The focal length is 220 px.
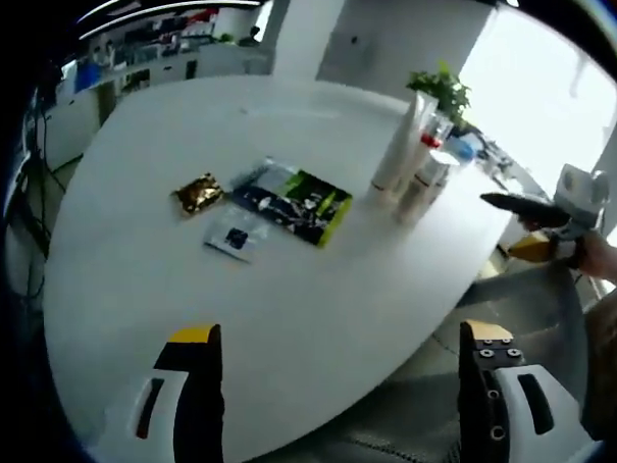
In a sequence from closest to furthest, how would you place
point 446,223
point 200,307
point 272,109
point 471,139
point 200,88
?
point 200,307, point 446,223, point 272,109, point 200,88, point 471,139

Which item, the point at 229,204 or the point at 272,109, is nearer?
the point at 229,204

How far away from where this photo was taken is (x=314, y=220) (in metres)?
0.27

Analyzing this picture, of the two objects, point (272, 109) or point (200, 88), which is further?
point (200, 88)

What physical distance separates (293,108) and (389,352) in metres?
0.61

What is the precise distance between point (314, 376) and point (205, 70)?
49.96 inches

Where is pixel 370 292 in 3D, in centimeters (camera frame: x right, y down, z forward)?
(6.7, 6.6, 22.2)

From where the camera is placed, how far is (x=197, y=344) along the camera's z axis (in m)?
0.08

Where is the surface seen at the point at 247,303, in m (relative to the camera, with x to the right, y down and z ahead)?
(-0.058, 0.066, 0.187)

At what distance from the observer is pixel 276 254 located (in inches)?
9.03

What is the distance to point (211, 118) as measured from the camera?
41.6cm

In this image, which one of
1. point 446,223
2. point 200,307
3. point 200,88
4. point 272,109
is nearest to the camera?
point 200,307

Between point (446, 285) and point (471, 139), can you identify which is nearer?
point (446, 285)

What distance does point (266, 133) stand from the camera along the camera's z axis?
0.41 m

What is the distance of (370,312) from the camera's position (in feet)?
0.67

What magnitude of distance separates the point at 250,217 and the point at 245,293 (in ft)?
0.31

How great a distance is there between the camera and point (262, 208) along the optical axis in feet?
0.87

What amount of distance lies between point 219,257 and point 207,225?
1.83 inches

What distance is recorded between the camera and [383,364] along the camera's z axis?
0.17 m

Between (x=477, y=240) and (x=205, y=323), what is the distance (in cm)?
47.1

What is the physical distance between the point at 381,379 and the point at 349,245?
15.9cm

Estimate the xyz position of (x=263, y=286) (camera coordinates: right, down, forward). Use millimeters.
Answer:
(-44, 52, 202)

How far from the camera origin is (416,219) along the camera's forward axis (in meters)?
0.33
